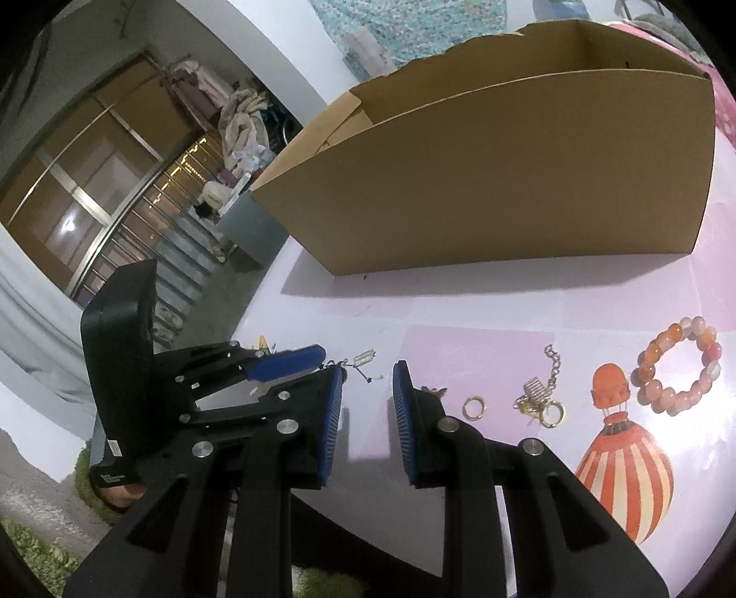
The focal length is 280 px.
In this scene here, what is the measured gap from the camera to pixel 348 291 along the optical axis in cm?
23.2

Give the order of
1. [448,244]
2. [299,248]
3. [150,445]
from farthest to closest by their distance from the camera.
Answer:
1. [299,248]
2. [448,244]
3. [150,445]

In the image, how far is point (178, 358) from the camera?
17.2 cm

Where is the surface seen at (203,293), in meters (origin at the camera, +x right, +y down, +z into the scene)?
(-1.354, -0.077, 2.090)

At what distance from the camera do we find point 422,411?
0.281 ft

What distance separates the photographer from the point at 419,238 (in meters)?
0.17

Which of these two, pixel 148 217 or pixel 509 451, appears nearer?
pixel 509 451

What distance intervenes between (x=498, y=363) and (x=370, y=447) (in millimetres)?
84

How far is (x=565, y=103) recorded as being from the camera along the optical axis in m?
0.06

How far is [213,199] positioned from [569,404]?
1801 mm

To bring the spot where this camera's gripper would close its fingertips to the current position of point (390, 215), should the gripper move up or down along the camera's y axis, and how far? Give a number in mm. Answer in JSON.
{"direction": "up", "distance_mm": 87}

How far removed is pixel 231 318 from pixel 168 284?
39.14 inches

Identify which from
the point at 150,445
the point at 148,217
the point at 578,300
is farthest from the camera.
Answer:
the point at 148,217

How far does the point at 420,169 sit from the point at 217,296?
6.560 feet

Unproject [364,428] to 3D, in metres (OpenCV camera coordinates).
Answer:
(0.000, 0.074, 0.155)

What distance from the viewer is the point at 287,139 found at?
1721 millimetres

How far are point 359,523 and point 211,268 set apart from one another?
248.9cm

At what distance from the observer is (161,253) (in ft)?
6.08

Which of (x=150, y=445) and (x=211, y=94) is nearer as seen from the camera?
(x=150, y=445)

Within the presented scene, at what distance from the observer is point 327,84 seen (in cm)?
132.9

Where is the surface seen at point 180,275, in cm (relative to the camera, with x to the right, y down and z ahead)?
(-153.9, -22.6, 198.5)

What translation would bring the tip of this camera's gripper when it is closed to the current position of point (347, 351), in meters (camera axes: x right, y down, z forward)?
(-0.013, -0.002, 0.068)

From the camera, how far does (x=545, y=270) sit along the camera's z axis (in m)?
0.14

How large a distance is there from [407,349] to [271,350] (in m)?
0.14

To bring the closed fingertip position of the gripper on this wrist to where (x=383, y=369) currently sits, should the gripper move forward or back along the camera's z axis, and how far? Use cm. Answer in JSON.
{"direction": "forward", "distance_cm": 4.2}

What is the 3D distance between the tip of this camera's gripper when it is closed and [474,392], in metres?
0.06

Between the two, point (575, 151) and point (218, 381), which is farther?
point (218, 381)
